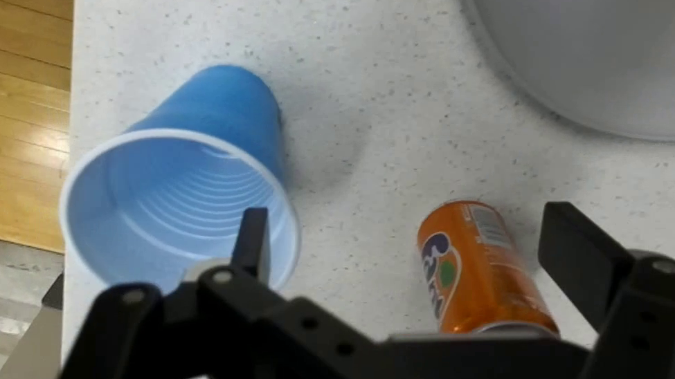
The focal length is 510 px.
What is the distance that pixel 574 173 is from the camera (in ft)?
1.05

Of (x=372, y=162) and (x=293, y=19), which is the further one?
(x=372, y=162)

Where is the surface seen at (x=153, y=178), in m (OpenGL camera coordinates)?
(-0.091, 0.005, -0.245)

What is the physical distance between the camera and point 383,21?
0.878ft

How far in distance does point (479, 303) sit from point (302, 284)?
0.485 feet

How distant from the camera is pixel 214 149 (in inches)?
11.98

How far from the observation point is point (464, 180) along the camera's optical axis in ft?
1.05

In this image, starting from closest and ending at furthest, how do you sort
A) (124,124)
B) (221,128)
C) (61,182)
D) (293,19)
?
(221,128)
(293,19)
(124,124)
(61,182)

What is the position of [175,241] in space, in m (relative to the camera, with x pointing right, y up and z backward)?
(-0.079, -0.025, -0.242)

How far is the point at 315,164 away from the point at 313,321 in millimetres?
226

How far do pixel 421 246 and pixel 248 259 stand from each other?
0.21 metres

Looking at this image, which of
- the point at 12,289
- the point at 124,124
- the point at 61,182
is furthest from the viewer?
the point at 12,289

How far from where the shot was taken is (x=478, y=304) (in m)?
0.25

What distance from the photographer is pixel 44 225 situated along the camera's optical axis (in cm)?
143.1

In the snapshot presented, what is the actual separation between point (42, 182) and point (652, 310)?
5.008 feet

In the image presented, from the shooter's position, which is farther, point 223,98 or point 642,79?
point 642,79

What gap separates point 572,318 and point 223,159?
279 mm

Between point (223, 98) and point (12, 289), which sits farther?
point (12, 289)

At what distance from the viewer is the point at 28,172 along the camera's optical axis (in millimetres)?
1331

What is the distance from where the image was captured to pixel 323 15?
0.870 feet

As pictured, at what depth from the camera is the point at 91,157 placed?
0.567 ft

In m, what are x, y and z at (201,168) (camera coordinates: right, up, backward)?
(-0.078, 0.012, -0.283)

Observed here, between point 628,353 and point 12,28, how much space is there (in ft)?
4.47
